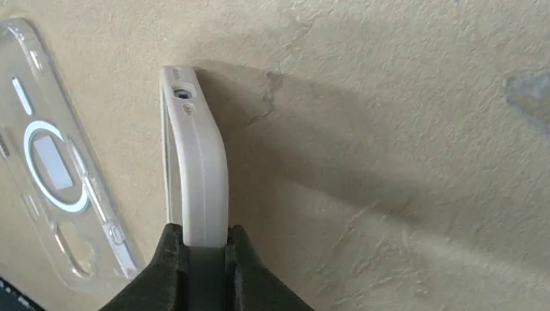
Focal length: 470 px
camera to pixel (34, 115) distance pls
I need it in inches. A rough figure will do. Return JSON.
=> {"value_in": 9}
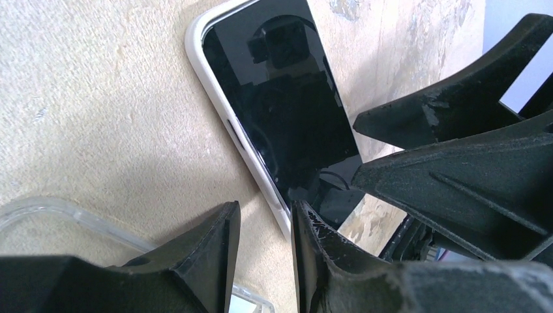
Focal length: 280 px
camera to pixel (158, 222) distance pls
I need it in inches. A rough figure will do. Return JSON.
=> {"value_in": 5}
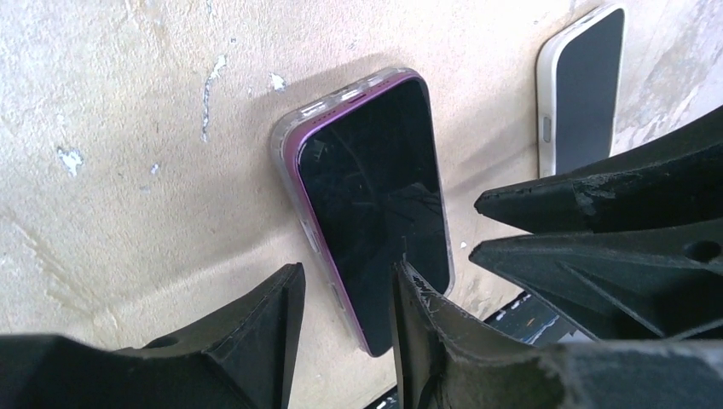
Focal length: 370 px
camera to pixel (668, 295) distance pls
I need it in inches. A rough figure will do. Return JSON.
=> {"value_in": 6}
